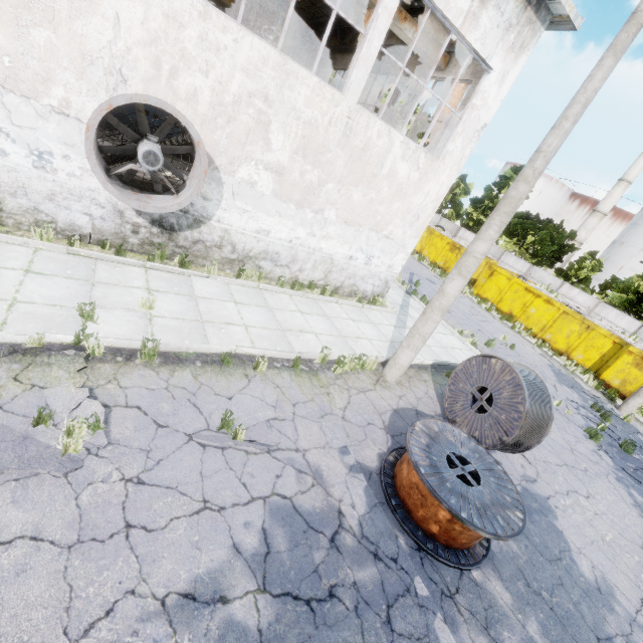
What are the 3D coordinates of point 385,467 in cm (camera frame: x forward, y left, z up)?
(567, -113, -258)

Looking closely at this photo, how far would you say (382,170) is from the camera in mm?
9727

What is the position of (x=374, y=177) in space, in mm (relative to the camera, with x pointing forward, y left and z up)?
(9750, -1600, 4372)

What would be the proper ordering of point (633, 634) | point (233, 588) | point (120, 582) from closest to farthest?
point (120, 582) < point (233, 588) < point (633, 634)

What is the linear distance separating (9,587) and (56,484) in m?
0.91

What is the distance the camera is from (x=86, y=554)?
3096 millimetres

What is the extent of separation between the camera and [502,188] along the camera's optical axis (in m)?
33.7

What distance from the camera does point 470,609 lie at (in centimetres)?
427

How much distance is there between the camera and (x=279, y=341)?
25.2ft

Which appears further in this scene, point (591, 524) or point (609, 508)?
point (609, 508)

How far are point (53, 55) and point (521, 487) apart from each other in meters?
12.4

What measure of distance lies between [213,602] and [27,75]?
28.2ft

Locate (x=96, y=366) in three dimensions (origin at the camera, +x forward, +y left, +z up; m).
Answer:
(4.89, 3.42, -0.68)

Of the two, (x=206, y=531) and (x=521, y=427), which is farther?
(x=521, y=427)

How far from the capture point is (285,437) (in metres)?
5.32

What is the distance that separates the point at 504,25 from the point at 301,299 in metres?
9.34

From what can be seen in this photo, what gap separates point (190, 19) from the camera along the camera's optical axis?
6113 mm

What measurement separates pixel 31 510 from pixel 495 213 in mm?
8260

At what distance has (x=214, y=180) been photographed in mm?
7934

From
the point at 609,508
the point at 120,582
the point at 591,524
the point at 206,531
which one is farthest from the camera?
the point at 609,508

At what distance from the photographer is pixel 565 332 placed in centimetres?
1966

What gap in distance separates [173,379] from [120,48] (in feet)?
20.2
